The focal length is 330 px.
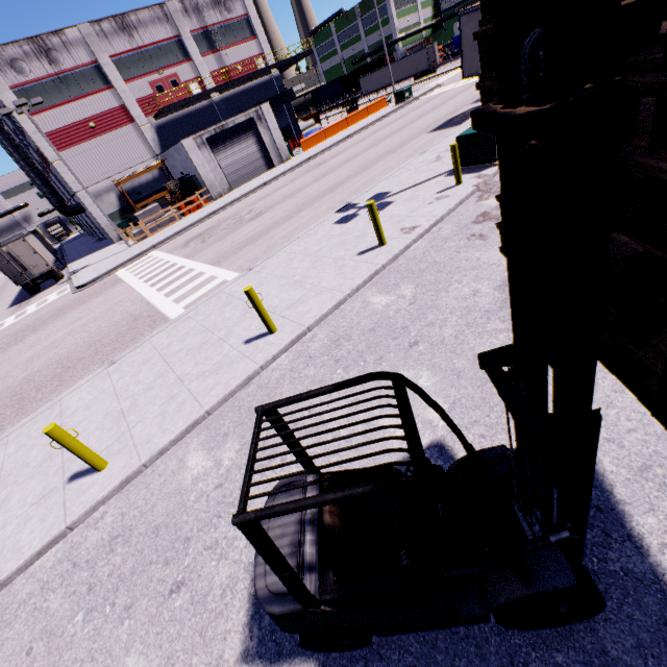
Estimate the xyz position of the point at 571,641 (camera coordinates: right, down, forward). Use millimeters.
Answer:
(1814, 2346, 2541)

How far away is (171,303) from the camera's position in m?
12.6

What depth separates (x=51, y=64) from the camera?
26547mm

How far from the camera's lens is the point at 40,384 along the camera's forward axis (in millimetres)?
11188

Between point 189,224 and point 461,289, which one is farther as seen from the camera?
point 189,224

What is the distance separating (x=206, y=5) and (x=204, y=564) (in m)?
45.3

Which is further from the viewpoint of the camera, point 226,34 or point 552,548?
point 226,34

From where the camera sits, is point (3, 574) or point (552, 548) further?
point (3, 574)

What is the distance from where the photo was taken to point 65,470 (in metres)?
6.40

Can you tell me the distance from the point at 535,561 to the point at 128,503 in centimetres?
566

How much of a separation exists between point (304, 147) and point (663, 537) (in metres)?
36.8

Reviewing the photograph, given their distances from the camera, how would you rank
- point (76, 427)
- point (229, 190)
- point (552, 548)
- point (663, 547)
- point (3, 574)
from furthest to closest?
point (229, 190) > point (76, 427) > point (3, 574) > point (663, 547) > point (552, 548)

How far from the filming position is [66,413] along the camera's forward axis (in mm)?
8242

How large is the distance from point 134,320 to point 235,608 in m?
11.7

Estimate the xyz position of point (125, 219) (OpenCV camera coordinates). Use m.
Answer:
(-19.79, -10.86, 31.75)

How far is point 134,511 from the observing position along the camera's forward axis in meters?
5.16

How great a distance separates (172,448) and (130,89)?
37259 millimetres

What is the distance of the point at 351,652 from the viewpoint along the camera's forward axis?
295 centimetres

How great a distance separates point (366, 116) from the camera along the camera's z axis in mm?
36625

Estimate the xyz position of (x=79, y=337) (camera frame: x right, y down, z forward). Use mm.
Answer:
(-10392, 149, 13656)

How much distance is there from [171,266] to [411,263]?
46.1ft

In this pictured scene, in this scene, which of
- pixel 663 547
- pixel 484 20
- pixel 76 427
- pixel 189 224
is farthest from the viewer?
pixel 189 224

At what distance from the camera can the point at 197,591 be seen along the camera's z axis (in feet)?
12.7
